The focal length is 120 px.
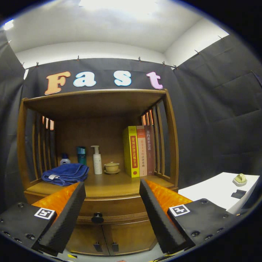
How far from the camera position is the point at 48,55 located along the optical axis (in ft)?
4.40

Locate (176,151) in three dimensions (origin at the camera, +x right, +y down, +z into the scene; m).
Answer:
(0.169, 0.082, 0.413)

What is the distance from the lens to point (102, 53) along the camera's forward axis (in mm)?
1632

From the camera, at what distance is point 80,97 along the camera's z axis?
0.42 metres

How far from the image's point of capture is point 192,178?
1334 millimetres

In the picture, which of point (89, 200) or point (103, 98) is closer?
point (89, 200)

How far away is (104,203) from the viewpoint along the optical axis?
0.32 metres

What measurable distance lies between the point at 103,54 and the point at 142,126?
6.090ft

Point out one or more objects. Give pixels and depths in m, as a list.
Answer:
- closed brown wooden drawer [108,211]: 0.316 m
- folded blue towel [65,173]: 0.434 m

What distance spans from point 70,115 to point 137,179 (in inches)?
21.91

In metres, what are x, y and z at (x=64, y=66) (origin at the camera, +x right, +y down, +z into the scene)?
(-0.882, -1.079, 1.257)

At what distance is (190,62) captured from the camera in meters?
1.50

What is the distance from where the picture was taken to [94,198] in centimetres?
33.1

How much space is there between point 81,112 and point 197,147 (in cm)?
143.0

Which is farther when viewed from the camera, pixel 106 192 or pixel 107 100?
pixel 107 100

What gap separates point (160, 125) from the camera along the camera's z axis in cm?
55.1

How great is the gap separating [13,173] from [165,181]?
1222mm

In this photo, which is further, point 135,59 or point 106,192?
point 135,59
